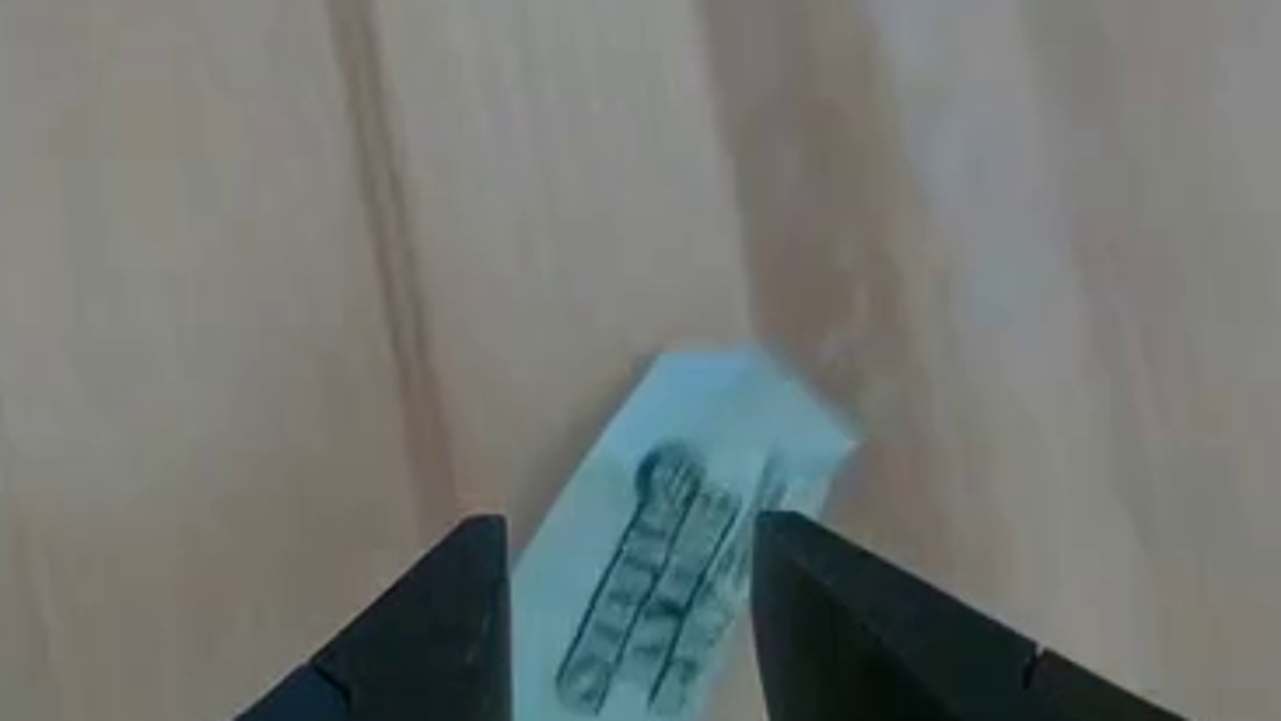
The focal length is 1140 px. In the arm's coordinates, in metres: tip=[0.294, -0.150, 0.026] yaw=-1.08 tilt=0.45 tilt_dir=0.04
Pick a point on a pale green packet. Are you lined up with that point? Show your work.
Pale green packet: pixel (726, 442)
Spot straight below the gripper: (546, 519)
Error right in the image: about 0.024 m
Error up in the image: about 0.010 m
Image right, in the arm's axes = (cos(yaw), sin(yaw)) = (cos(-1.08), sin(-1.08)) = (0.471, -0.882)
Image up, in the arm's axes = (-sin(yaw), cos(yaw)) = (0.882, 0.471)
Move = error right * image right + error up * image up = 0.024 * (0.471, -0.882) + 0.010 * (0.882, 0.471) = (0.020, -0.016) m
Target = tip + move = (0.294, -0.150) + (0.020, -0.016) = (0.314, -0.166) m
Length of the move = sqrt(0.020^2 + (-0.016)^2) = 0.026 m
Lined up (within 0.02 m)? 0.026 >= 0.02, so no
